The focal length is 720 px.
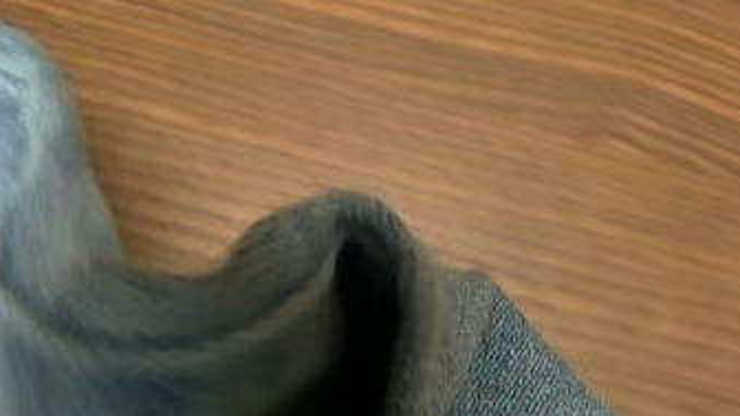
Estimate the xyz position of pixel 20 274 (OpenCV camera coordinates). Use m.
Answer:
(-0.082, 0.015, 0.168)

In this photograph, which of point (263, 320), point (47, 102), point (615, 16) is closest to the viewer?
point (263, 320)

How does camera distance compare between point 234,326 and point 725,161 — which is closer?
point 234,326

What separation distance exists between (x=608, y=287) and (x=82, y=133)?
5.51 inches

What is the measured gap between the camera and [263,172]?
0.18 m

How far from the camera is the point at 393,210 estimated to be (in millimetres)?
184

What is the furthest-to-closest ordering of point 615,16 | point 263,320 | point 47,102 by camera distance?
point 615,16 > point 47,102 > point 263,320

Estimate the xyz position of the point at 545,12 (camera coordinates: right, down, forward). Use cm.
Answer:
(5.1, -5.8, 20.7)

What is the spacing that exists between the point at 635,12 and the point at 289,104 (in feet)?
0.35

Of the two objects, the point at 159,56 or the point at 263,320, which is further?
the point at 159,56

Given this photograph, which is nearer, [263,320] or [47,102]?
[263,320]

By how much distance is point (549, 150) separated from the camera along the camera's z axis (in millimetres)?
194

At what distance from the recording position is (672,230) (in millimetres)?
192

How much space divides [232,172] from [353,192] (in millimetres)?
31

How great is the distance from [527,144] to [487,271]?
3.8cm

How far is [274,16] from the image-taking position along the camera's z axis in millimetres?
196

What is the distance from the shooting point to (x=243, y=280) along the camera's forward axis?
167 mm

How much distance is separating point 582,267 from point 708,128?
2.32 inches

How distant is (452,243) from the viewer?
0.601 ft

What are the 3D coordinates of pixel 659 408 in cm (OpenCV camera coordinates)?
(7.2, 5.0, 17.8)

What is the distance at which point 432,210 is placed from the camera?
185 mm

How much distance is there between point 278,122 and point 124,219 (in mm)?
45

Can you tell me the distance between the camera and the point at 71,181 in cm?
17.6
